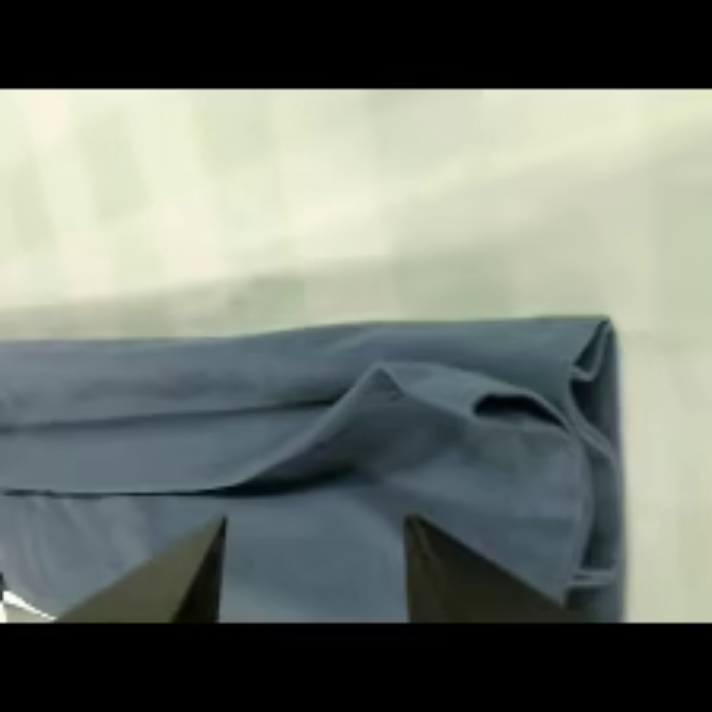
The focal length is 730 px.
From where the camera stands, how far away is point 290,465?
259 mm

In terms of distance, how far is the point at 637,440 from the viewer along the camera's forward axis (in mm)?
190

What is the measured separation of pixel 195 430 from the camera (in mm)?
289

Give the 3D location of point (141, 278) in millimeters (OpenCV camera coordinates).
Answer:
(-72, -51, 314)

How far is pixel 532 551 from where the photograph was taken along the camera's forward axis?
21.4 cm

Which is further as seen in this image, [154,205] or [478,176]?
[154,205]

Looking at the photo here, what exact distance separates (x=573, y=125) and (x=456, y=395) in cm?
7.7

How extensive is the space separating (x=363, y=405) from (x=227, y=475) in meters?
0.073

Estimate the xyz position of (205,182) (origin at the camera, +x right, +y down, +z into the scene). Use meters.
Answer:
(-0.039, -0.079, 0.271)

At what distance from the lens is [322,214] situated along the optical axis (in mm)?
239

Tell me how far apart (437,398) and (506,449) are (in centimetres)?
2.5

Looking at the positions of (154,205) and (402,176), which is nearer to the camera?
(402,176)

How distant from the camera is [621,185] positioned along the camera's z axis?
0.572ft

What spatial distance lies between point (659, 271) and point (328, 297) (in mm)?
106

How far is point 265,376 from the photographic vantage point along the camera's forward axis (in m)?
0.261

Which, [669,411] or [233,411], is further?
[233,411]

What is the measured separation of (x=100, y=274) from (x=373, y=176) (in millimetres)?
163

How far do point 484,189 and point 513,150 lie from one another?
13mm

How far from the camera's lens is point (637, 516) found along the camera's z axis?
19.5 centimetres

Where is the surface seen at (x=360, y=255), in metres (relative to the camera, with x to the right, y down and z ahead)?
(0.016, -0.045, 0.233)

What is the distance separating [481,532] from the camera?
0.224m
